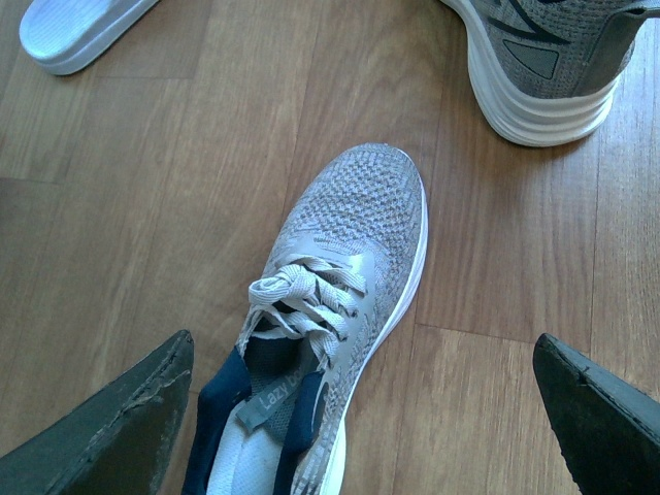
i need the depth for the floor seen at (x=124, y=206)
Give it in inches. approx. 13.5 in
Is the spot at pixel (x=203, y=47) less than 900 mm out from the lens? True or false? true
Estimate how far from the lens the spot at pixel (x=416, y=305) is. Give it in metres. approx. 0.279 m
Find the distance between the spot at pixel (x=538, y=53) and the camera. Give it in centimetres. approx. 21.7 cm
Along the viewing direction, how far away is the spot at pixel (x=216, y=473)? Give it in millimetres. approx. 232 mm
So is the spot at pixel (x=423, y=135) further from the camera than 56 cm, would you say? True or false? false
